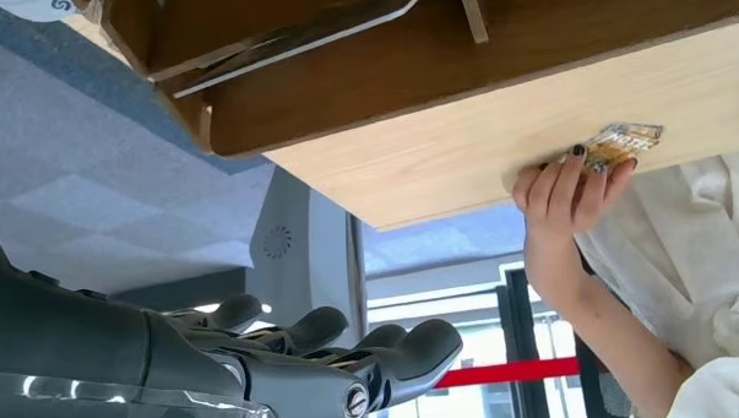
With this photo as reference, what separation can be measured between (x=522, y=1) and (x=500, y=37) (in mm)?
11

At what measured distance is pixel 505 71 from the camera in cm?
13.7

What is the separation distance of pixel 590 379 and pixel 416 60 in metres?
0.812

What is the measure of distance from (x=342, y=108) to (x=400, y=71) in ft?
0.063

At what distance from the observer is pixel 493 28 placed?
0.142 m

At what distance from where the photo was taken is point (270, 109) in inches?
6.49

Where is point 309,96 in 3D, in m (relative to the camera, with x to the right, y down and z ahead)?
(-0.019, -0.034, 0.160)

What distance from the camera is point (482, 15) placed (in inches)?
5.25

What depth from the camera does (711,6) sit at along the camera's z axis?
0.405 ft

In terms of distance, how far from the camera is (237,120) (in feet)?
0.557

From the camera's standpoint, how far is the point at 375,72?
15.2cm

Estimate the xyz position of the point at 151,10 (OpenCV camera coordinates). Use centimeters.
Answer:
(-6.9, -6.3, 16.1)

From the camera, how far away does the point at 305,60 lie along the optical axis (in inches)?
6.46

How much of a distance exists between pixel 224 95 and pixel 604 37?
114 millimetres

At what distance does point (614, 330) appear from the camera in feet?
2.010

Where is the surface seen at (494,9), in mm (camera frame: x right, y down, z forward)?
(33, -53, 143)

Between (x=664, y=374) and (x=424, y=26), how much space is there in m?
0.609
